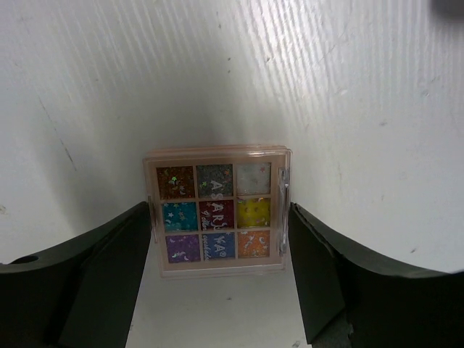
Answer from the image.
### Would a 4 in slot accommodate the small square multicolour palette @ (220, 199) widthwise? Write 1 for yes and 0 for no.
1

